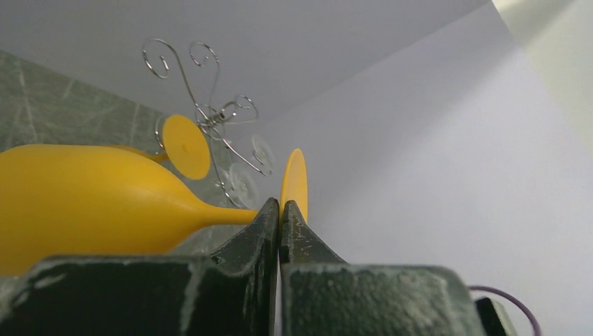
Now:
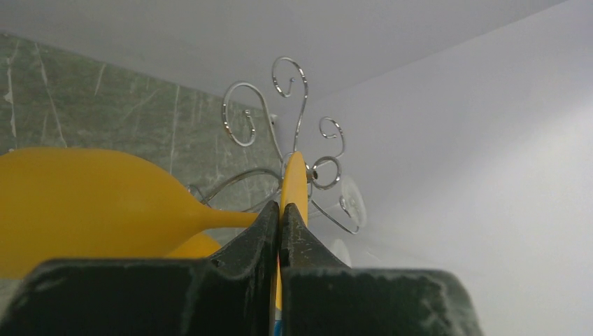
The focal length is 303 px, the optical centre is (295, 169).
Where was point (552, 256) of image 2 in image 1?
[460, 224]
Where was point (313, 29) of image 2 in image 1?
[243, 51]
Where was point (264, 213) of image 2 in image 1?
on the gripper
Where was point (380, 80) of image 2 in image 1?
[313, 102]
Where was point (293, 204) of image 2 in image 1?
on the gripper
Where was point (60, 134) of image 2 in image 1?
[30, 122]
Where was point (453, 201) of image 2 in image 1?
[379, 191]
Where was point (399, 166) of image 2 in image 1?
[334, 168]
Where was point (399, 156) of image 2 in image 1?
[333, 160]
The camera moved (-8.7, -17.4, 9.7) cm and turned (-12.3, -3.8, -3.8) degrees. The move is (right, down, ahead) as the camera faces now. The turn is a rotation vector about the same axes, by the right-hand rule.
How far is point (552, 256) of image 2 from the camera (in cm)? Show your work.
Same point in image 1: (460, 224)
Lens distortion: small
Corrected for the turn = (460, 224) rotated by (12.3, 3.8, 3.8) degrees = (481, 171)
Parallax in y = 171 − 256 = -85 px
Pixels from centre = 171 − 169 = 2 px
Depth = (focal length × move down − pixels from centre × move ahead) ÷ parallax = (303 × (-17.4) − 2 × 9.7) ÷ (-85) = (-5272.2 − 19.4) ÷ (-85) = -5291.6 ÷ (-85) = 62.3 cm
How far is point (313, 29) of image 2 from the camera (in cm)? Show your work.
Same point in image 1: (243, 51)
Lens distortion: small
Corrected for the turn = (243, 51) rotated by (12.3, 3.8, 3.8) degrees = (270, -34)
Parallax in y = -34 − 29 = -63 px
Pixels from centre = -34 − 169 = -203 px
Depth = (focal length × move down − pixels from centre × move ahead) ÷ parallax = (303 × (-17.4) − (-203) × 9.7) ÷ (-63) = (-5272.2 − (-1969.1)) ÷ (-63) = -3303.1 ÷ (-63) = 52.4 cm
